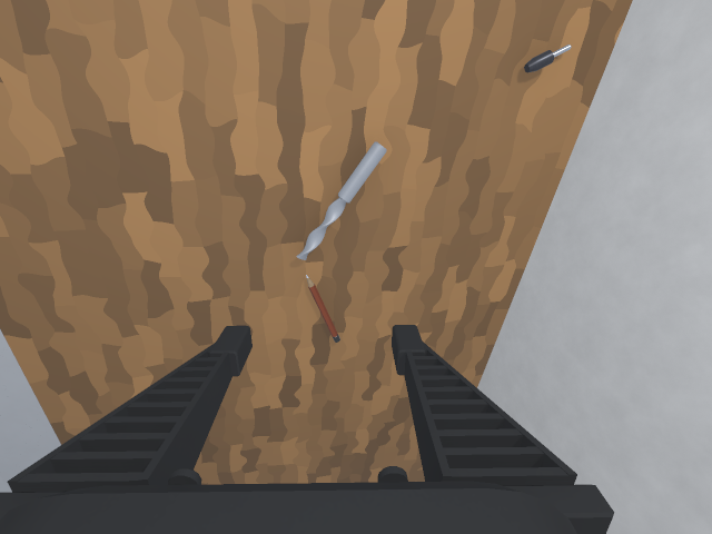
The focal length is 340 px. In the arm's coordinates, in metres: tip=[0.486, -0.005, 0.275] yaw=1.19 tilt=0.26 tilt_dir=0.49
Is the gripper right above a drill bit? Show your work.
Drill bit: pixel (345, 196)
Where the gripper would land: (290, 177)
Gap right in the image ≈ 0.044 m
Gap up in the image ≈ -0.016 m
Image right, in the arm's axes = (cos(yaw), sin(yaw)) = (cos(1.19), sin(1.19)) = (0.372, 0.928)
Image up, in the arm's axes = (-sin(yaw), cos(yaw)) = (-0.928, 0.372)
Move = gap right × image right + gap up × image up = 0.044 × (0.372, 0.928) + (-0.016) × (-0.928, 0.372) = (0.031, 0.035) m
Target = tip + move = (0.486, -0.005) + (0.031, 0.035) = (0.517, 0.030) m
Length of the move = √(0.031² + 0.035²) = 0.047 m
Lined up (within 0.02 m)? 0.047 ≥ 0.02, so no
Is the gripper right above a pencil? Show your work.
Pencil: pixel (323, 309)
Where the gripper would land: (290, 177)
Gap right in the image ≈ 0.021 m
Gap up in the image ≈ -0.138 m
Image right, in the arm's axes = (cos(yaw), sin(yaw)) = (cos(1.19), sin(1.19)) = (0.372, 0.928)
Image up, in the arm's axes = (-sin(yaw), cos(yaw)) = (-0.928, 0.372)
Move = gap right × image right + gap up × image up = 0.021 × (0.372, 0.928) + (-0.138) × (-0.928, 0.372) = (0.136, -0.032) m
Target = tip + move = (0.486, -0.005) + (0.136, -0.032) = (0.622, -0.037) m
Length of the move = √(0.136² + (-0.032)²) = 0.140 m
Lined up (within 0.02 m)? 0.140 ≥ 0.02, so no
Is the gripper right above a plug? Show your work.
Plug: pixel (544, 59)
Where the gripper would land: (290, 177)
Gap right in the image ≈ 0.207 m
Gap up in the image ≈ 0.085 m
Image right, in the arm's axes = (cos(yaw), sin(yaw)) = (cos(1.19), sin(1.19)) = (0.372, 0.928)
Image up, in the arm's axes = (-sin(yaw), cos(yaw)) = (-0.928, 0.372)
Move = gap right × image right + gap up × image up = 0.207 × (0.372, 0.928) + 0.085 × (-0.928, 0.372) = (-0.002, 0.224) m
Target = tip + move = (0.486, -0.005) + (-0.002, 0.224) = (0.484, 0.219) m
Length of the move = √((-0.002)² + 0.224²) = 0.224 m
Lined up (within 0.02 m)? 0.224 ≥ 0.02, so no
